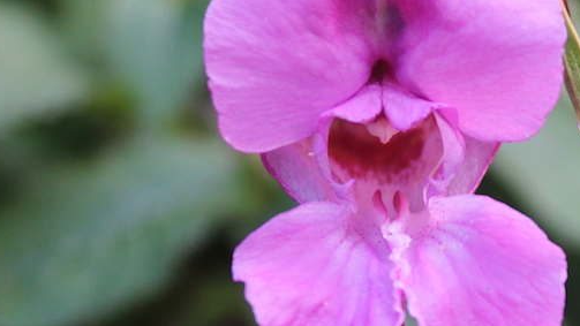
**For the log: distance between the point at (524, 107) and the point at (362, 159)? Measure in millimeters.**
12 mm.

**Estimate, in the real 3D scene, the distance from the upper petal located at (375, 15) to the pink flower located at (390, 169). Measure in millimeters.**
12 mm.

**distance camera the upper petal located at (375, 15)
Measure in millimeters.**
122 mm.

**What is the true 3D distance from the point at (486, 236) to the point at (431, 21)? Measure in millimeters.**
14 mm.

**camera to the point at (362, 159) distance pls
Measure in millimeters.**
128 mm.

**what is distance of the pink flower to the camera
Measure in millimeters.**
128 mm.

